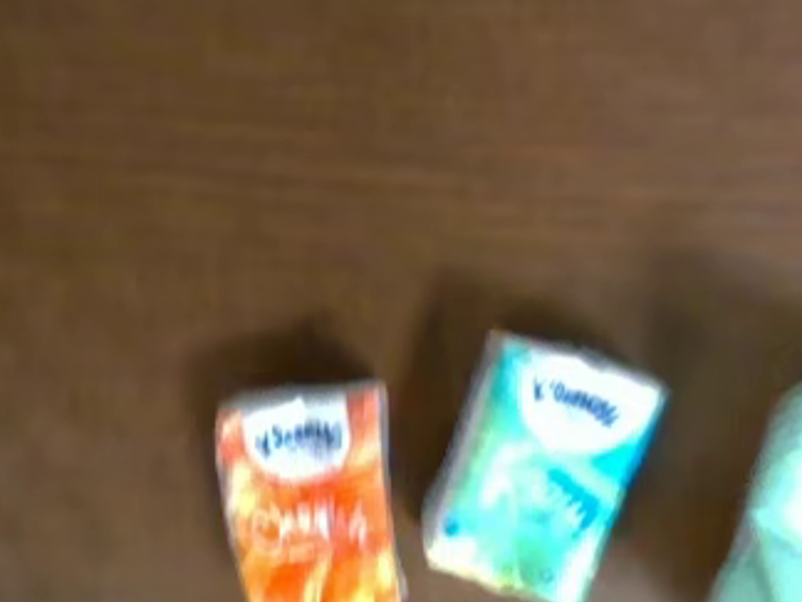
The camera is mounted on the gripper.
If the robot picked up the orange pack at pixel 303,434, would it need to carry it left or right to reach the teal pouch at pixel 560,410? right
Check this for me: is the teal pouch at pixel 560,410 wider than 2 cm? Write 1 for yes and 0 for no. 1
